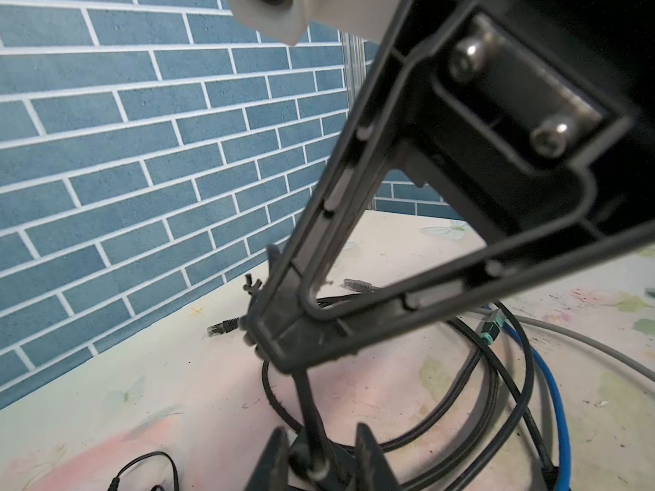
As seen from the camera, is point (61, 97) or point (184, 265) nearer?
point (61, 97)

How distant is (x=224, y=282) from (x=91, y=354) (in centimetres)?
21.8

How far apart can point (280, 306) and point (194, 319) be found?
16.59 inches

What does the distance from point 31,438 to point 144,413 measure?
0.392 feet

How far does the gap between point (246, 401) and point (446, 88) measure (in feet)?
0.994

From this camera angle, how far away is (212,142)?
498mm

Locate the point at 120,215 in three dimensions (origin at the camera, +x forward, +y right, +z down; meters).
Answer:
(0.417, -0.295, -0.039)

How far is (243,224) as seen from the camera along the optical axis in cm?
56.3

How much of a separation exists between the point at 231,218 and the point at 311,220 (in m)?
0.509

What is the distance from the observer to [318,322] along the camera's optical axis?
63 mm

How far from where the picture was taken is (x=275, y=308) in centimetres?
6.5

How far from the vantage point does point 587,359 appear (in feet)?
0.905

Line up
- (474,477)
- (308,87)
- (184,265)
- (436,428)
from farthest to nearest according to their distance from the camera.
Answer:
(308,87) → (184,265) → (436,428) → (474,477)

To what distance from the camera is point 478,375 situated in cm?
27.6

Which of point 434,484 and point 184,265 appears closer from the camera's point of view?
point 434,484

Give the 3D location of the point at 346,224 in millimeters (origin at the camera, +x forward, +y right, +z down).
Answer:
(73, 4, -4)

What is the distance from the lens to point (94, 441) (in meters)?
0.273

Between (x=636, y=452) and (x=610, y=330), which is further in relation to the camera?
(x=610, y=330)

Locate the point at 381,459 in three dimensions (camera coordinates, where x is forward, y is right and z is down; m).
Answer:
(0.073, 0.014, 0.051)

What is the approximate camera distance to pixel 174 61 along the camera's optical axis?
0.440 m

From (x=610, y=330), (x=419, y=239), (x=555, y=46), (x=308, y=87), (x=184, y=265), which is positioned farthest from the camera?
(x=308, y=87)

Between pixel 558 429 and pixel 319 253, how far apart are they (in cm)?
25.1

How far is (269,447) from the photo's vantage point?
7.9cm
